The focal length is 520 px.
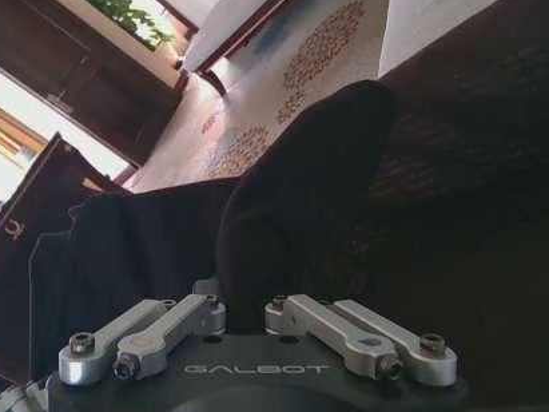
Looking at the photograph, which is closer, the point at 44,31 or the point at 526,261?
the point at 526,261

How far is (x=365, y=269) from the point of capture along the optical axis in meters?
0.631

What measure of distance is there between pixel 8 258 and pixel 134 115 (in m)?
2.507

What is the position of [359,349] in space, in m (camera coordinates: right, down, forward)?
(0.019, 0.033, 0.127)

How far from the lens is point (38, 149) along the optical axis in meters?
4.509

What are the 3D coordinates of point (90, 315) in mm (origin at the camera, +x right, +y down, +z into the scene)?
(-99, 58, 275)

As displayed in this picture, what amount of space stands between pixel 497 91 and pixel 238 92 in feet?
10.012

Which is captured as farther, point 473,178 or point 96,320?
point 473,178

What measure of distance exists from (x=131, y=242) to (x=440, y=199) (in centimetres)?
35.0

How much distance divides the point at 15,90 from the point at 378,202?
422.6cm

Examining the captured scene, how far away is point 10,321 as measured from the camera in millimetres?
2106

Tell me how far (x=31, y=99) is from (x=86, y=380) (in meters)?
4.509

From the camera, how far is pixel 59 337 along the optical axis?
27.8cm

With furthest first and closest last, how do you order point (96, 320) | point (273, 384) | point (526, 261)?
point (526, 261) > point (96, 320) > point (273, 384)

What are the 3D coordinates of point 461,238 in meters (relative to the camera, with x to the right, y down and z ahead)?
(0.181, 0.031, 0.540)

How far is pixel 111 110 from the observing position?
433.6 cm

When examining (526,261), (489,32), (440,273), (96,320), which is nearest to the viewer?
(96,320)

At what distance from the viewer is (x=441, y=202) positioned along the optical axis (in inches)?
21.22

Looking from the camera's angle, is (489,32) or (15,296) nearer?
(489,32)

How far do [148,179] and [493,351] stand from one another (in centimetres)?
372.3

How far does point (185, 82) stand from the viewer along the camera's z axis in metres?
4.976

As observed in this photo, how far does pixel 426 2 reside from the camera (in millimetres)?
987

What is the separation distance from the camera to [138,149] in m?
4.403
